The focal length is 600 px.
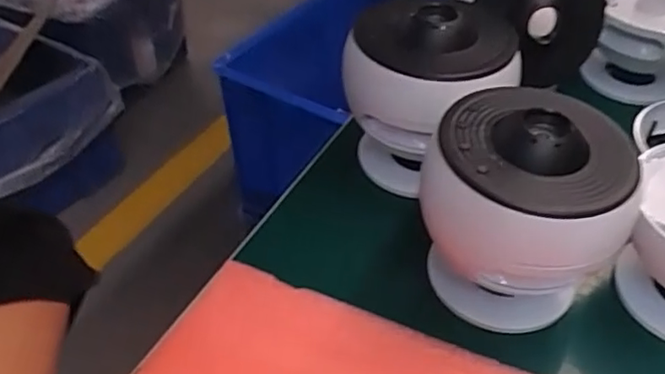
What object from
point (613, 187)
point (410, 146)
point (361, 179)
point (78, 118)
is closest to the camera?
point (613, 187)

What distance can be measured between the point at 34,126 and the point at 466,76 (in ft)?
4.289

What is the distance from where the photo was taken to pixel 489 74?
1.158 ft

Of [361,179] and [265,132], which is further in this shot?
[265,132]

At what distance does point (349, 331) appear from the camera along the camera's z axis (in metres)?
0.330

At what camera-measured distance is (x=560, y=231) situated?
271 mm

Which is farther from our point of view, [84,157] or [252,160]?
[84,157]

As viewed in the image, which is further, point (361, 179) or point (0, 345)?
point (361, 179)

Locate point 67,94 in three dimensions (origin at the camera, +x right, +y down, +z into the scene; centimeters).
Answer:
(-55.9, -19.4, 139.6)

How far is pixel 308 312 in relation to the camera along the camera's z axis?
342 millimetres

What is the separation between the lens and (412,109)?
40.2 centimetres

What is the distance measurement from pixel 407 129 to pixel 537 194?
11.8 centimetres

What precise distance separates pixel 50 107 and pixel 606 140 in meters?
1.350

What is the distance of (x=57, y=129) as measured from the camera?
1.416 m

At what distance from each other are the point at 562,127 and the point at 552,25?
178 mm

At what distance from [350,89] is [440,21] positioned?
7.9 centimetres

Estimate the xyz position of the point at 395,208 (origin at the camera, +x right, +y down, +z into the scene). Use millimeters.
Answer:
(46, 15, 426)

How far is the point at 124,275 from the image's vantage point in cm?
170.2

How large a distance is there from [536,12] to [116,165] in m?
1.161

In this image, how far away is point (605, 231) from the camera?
27.5 centimetres

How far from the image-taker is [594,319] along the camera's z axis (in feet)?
1.216

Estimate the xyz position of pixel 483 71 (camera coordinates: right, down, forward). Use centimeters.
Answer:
(9.0, -6.8, 35.1)

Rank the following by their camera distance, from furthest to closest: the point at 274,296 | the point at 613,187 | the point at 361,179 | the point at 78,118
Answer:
1. the point at 78,118
2. the point at 361,179
3. the point at 274,296
4. the point at 613,187
